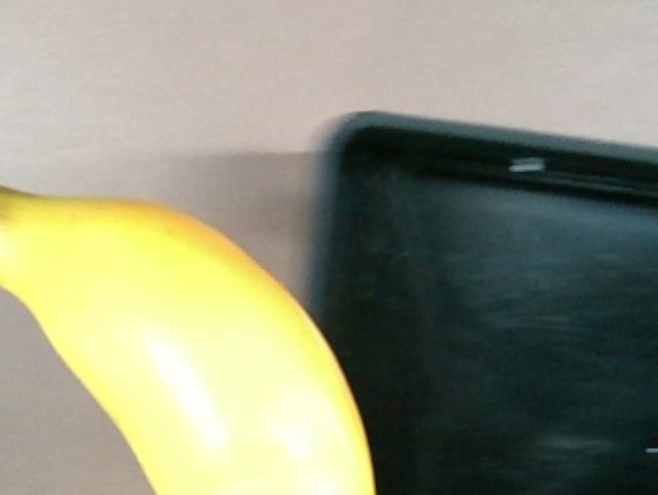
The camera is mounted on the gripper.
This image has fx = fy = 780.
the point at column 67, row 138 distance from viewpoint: 30.9cm
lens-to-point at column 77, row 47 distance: 30.5cm
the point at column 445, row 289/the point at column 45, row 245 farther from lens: the point at column 445, row 289
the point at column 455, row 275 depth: 31.5cm
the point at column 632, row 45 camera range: 30.7cm
